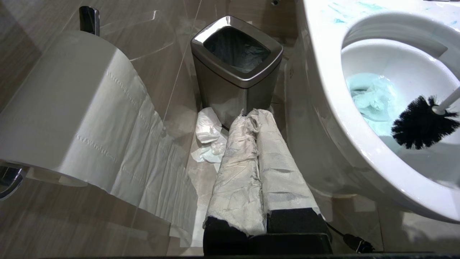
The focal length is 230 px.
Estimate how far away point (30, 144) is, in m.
0.14
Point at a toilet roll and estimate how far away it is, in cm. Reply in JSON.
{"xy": [82, 128], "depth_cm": 15.4}
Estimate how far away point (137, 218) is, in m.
0.43
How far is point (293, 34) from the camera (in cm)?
112.4
